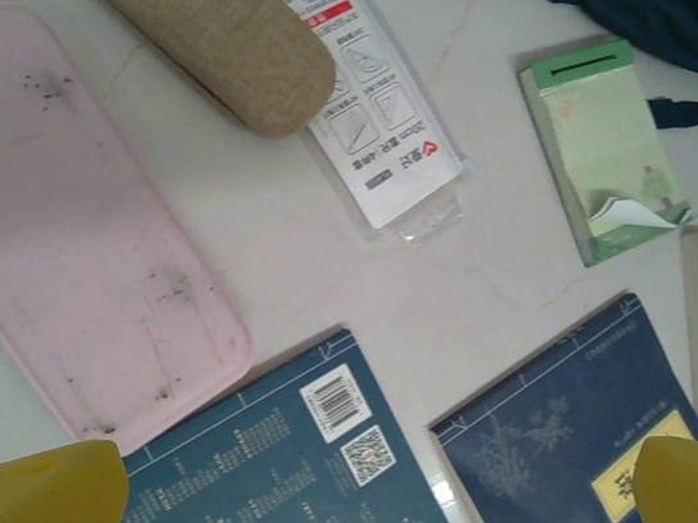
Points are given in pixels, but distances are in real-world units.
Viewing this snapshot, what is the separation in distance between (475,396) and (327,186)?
157 mm

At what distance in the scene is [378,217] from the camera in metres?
0.31

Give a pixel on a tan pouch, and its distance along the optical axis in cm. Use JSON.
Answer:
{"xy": [214, 35], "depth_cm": 25.7}

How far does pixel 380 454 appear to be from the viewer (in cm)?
28.0

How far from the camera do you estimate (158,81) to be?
0.28 meters

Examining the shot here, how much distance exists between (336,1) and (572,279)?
0.24 m

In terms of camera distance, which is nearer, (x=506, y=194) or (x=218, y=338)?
(x=218, y=338)

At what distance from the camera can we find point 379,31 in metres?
0.32

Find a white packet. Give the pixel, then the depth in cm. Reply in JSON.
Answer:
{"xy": [376, 120], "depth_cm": 31.1}

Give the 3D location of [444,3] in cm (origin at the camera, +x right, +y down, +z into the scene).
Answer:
(6.4, -17.2, 34.1)

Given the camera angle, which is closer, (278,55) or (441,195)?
(278,55)

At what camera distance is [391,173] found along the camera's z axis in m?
0.31

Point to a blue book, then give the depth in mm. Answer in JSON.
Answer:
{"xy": [279, 483], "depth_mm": 260}

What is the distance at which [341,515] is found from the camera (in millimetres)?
268

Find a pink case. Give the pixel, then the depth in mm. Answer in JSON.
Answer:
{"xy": [72, 223], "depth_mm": 232}

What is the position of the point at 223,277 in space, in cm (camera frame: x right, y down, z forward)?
(-6.6, 0.8, 27.4)

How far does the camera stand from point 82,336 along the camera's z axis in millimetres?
227

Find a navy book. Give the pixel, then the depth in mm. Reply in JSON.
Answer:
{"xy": [565, 457], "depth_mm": 315}

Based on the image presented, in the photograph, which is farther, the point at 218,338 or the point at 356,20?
the point at 356,20

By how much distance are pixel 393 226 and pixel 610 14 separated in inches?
9.20

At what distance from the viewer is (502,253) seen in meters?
0.33

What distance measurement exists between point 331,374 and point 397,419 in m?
0.05
